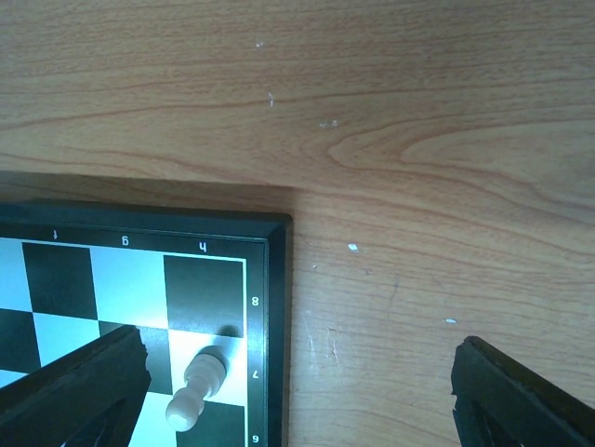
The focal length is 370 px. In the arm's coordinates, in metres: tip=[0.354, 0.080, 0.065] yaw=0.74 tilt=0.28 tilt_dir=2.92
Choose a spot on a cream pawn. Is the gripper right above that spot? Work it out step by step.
Cream pawn: at (198, 389)
Spot straight below the gripper: (324, 278)
Offset right in the picture ≈ -0.042 m
Offset up in the picture ≈ -0.034 m
Picture right, in the arm's axes = (cos(yaw), sin(yaw)) = (cos(0.74), sin(0.74)) = (0.738, 0.674)
Picture up, in the arm's axes = (-sin(yaw), cos(yaw)) = (-0.674, 0.738)
Move = offset right · picture right + offset up · picture up = -0.042 · (0.738, 0.674) + (-0.034) · (-0.674, 0.738) = (-0.008, -0.053) m
New position = tip + move = (0.354, 0.080) + (-0.008, -0.053) = (0.346, 0.027) m
Length of the move = √((-0.008)² + (-0.053)²) = 0.054 m
Lined up (within 0.02 m)? 0.054 ≥ 0.02, so no
